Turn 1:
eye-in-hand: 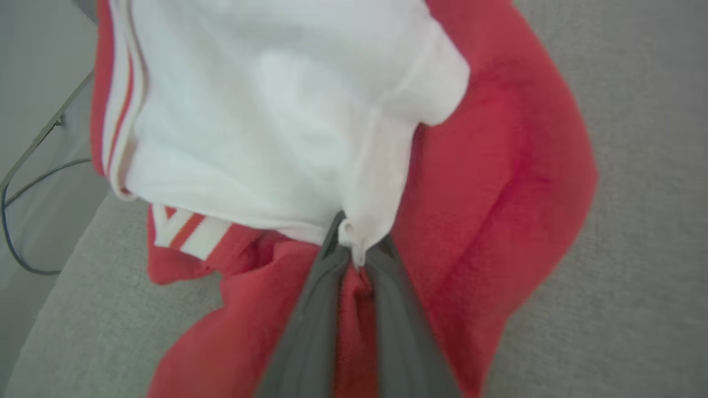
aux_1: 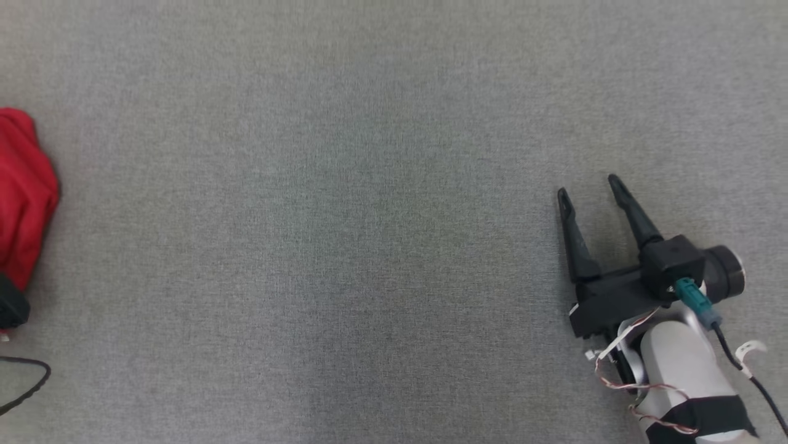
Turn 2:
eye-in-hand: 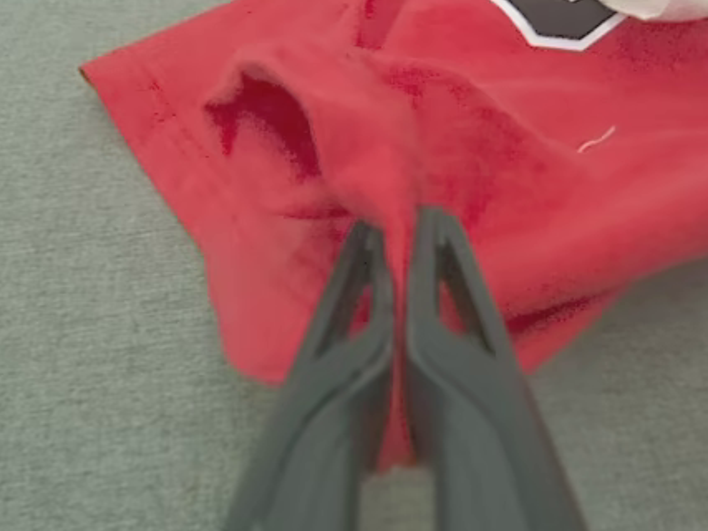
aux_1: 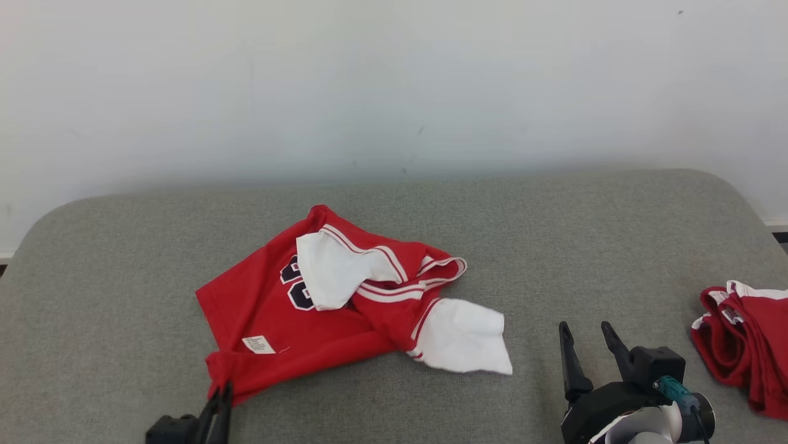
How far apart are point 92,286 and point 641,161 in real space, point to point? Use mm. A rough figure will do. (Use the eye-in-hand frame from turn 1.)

About 253 mm

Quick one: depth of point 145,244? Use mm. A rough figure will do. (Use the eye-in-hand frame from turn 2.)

About 219 mm

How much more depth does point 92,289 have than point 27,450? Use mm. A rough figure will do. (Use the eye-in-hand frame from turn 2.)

About 28 mm

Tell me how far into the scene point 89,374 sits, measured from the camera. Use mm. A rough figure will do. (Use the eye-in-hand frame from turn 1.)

About 99 mm

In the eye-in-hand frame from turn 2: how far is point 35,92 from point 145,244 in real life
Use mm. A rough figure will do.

About 93 mm

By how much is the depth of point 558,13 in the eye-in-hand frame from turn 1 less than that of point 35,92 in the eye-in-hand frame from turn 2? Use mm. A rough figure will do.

119 mm

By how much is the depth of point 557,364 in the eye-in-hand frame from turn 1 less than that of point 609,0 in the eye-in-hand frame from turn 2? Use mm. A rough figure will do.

127 mm

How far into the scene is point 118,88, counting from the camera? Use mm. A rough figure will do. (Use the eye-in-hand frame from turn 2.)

About 258 mm

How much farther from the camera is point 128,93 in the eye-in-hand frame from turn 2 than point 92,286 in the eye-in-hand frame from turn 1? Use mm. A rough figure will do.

143 mm

